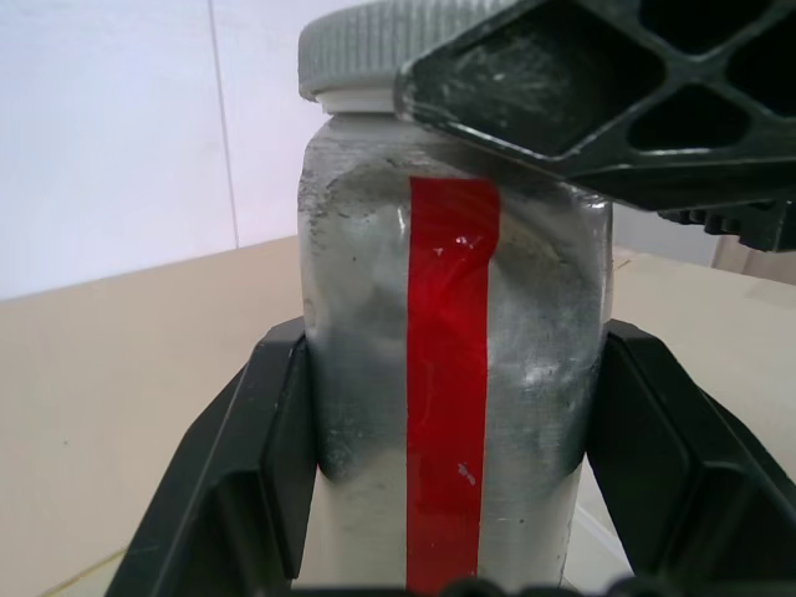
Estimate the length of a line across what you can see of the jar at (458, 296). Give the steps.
True size ≈ 4.6 cm
Endpoints: (304, 296), (607, 296)
Size in the image = 607 - 304 = 303 px
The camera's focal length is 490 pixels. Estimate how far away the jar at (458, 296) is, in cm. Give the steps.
Depth = focal length · true size / size in the image = 490 · 4.6 / 303 = 7.4 cm
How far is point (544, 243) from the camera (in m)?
0.065
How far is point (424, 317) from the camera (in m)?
0.068
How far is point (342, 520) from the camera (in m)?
0.085
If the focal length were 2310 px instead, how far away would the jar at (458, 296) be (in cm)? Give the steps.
Depth = focal length · true size / size in the image = 2310 · 4.6 / 303 = 35.1 cm
